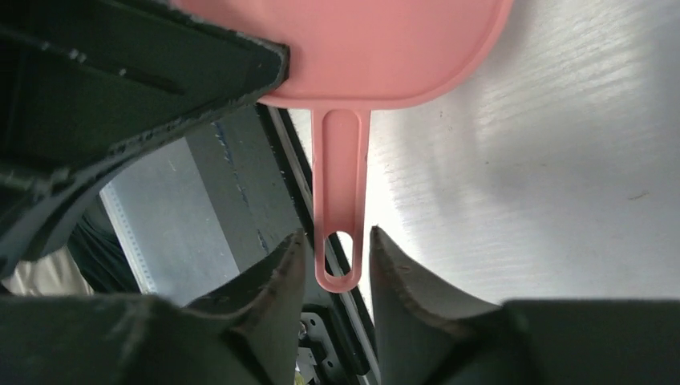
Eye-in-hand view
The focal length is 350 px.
After going 0.95in forward, am I still short of the pink hand brush near (360, 47)?
Yes.
